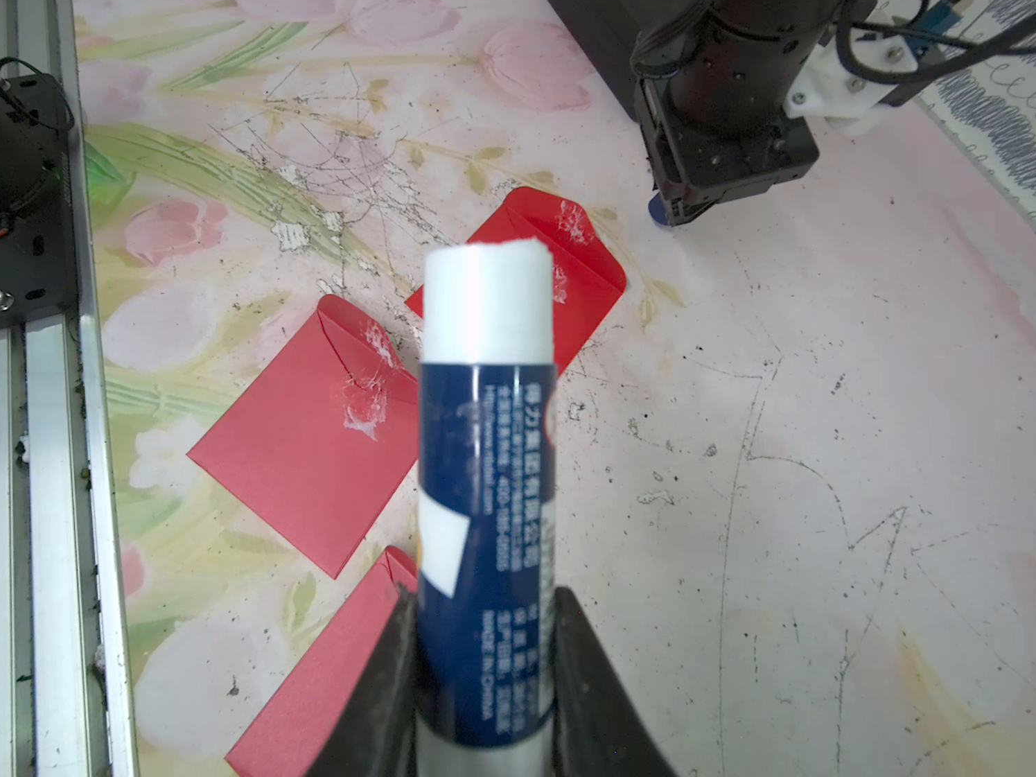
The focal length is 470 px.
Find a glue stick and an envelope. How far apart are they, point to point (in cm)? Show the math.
Glue stick: at (486, 362), depth ≈ 7.2 cm
Envelope: at (311, 449), depth ≈ 27.6 cm
Difference across the image ≈ 11.3 cm
Depth difference = 27.6 − 7.2 = 20.4 cm
Total distance = √(difference across the image² + depth difference²) = √(11.3² + 20.4²) = 23.3 cm
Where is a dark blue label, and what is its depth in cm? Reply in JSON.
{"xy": [486, 449], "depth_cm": 7.3}
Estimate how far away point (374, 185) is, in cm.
35.3
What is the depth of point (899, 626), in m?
0.265
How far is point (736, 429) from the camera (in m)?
0.302
